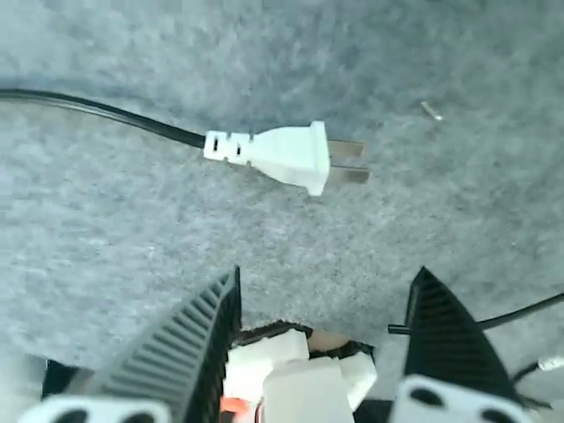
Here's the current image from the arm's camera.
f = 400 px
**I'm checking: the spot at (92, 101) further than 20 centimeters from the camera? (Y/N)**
N.

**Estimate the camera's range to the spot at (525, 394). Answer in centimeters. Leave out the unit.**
33

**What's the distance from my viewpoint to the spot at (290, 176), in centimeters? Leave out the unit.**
12

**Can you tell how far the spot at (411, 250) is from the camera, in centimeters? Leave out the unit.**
19

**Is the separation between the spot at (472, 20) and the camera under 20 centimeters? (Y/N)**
Y.

